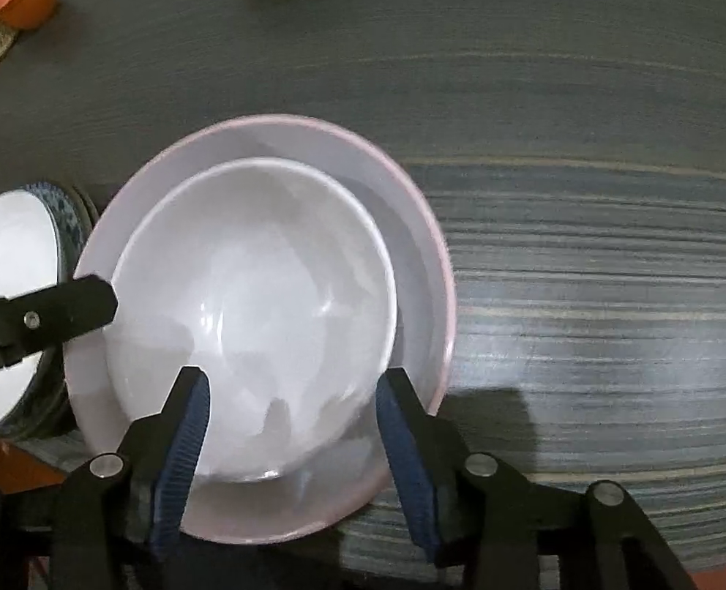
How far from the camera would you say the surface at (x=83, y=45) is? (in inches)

~13 in

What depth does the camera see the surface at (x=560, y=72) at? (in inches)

~9 in

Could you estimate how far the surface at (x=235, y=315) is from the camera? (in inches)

~7 in

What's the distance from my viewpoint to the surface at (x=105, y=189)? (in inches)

~11 in

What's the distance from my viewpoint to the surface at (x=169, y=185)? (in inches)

~7 in

